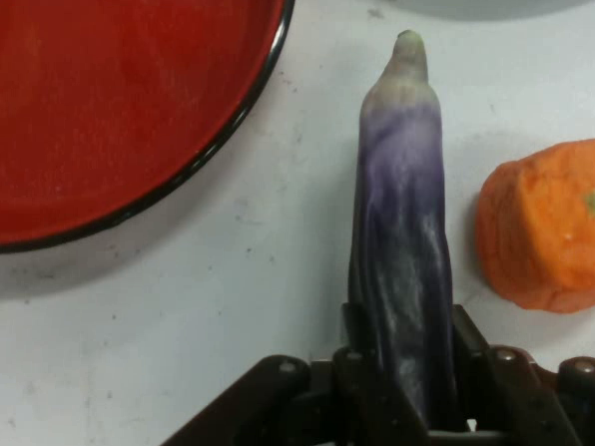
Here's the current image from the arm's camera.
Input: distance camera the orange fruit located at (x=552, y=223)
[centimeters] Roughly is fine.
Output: 20 cm.
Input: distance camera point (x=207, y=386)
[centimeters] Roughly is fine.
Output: 25 cm.
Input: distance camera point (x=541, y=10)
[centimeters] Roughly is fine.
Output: 27 cm.
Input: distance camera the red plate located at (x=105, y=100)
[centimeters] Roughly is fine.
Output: 28 cm.
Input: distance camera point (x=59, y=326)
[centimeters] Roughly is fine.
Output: 27 cm.
